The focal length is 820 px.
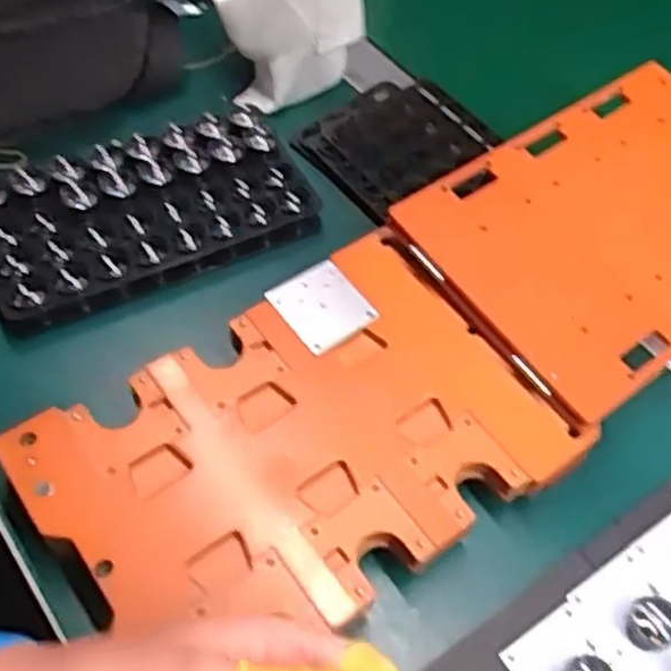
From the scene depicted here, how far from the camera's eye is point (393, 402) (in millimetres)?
424

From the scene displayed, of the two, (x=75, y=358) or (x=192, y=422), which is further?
(x=75, y=358)

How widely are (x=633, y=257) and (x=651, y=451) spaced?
0.107 m

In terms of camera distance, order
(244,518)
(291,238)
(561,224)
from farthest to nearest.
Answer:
(291,238)
(561,224)
(244,518)

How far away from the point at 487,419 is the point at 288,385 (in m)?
0.103

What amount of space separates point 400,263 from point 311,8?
7.37 inches

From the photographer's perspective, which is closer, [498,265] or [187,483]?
[187,483]

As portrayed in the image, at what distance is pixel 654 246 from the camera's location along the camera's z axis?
1.514ft

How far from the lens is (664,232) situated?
18.39 inches

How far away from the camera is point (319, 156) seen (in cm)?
55.9

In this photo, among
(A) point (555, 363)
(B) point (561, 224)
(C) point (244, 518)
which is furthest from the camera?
(B) point (561, 224)

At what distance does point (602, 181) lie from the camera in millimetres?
482

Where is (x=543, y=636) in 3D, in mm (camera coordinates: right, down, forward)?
(97, 140, 390)

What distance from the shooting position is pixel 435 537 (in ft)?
1.262

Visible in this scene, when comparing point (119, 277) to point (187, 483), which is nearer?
point (187, 483)

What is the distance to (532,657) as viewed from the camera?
1.260 ft

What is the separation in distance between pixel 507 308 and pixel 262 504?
0.547 feet

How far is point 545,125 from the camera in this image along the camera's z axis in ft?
1.643

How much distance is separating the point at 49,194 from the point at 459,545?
30.5cm

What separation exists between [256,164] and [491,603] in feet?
0.957

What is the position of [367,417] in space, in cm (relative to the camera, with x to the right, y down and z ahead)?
(1.6, 4.1, 41.9)

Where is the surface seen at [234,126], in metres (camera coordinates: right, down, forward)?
(-0.065, -0.135, 0.525)

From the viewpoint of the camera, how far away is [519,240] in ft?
1.518
